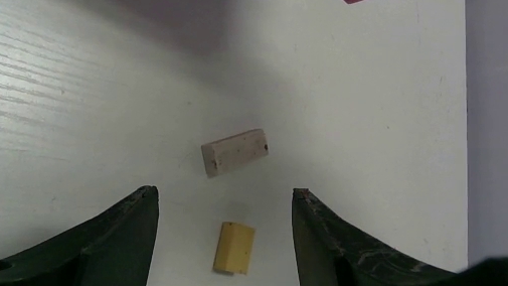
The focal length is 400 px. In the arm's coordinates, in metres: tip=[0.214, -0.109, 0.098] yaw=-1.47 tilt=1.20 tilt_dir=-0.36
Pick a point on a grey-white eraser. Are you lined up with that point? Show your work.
Grey-white eraser: pixel (228, 153)
Spot straight below the gripper: (101, 194)
Error right in the picture ≈ 0.085 m
Error up in the picture ≈ 0.028 m
Picture right, in the arm's axes = (cos(yaw), sin(yaw)) = (cos(-1.47), sin(-1.47)) = (0.101, -0.995)
Picture up, in the arm's axes = (-sin(yaw), cos(yaw)) = (0.995, 0.101)
Move = error right × picture right + error up × picture up = 0.085 × (0.101, -0.995) + 0.028 × (0.995, 0.101) = (0.036, -0.082) m
Goal = tip + move = (0.214, -0.109) + (0.036, -0.082) = (0.250, -0.191) m
Distance to move = √(0.036² + (-0.082)²) = 0.090 m
Lined up (within 0.02 m)? 0.090 ≥ 0.02, so no
